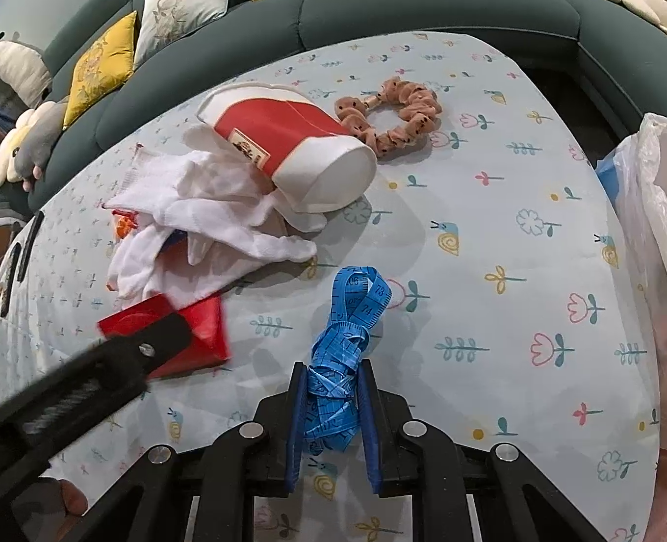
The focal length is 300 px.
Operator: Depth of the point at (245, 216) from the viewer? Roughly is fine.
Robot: Approximately 16 cm
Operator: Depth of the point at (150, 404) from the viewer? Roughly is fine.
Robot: Approximately 16 cm
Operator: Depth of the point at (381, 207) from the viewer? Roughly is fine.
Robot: Approximately 17 cm
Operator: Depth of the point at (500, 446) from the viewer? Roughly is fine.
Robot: Approximately 6 cm
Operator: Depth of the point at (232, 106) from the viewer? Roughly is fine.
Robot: Approximately 14 cm
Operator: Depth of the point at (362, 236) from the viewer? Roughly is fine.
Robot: Approximately 16 cm
